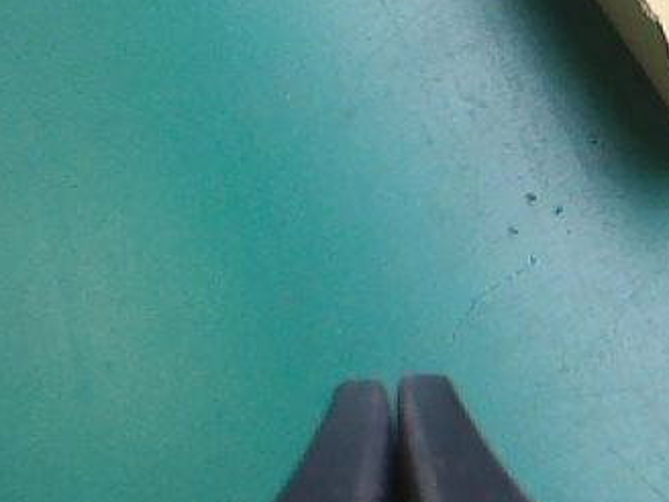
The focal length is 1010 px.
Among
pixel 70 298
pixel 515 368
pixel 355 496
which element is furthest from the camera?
pixel 70 298

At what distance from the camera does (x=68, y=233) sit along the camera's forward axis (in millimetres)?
405

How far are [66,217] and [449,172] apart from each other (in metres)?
0.156

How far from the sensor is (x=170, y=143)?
40.7cm

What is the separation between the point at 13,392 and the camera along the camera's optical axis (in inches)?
15.21

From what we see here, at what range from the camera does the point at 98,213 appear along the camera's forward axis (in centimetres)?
40.5

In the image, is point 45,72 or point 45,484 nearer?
point 45,484

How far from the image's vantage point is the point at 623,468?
1.023 ft

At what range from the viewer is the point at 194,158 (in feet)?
1.317

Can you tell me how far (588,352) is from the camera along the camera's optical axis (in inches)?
12.90

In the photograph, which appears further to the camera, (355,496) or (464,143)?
(464,143)

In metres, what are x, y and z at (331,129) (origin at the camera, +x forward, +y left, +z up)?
(0.387, 0.001, 0.047)

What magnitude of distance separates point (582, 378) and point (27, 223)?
227 mm

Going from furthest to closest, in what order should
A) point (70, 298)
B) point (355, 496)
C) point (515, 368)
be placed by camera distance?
1. point (70, 298)
2. point (515, 368)
3. point (355, 496)

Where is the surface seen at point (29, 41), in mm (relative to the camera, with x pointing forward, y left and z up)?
(449, 134, 93)

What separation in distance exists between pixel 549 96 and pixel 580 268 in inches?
2.68

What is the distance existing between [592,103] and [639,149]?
0.083 feet

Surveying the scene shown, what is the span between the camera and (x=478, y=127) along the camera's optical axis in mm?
369

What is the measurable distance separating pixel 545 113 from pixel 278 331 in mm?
125

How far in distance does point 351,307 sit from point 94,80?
159 mm

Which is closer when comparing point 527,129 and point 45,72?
point 527,129

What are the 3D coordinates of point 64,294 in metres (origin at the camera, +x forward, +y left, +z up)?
(0.396, 0.104, -0.017)

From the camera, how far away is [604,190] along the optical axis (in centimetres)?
34.6
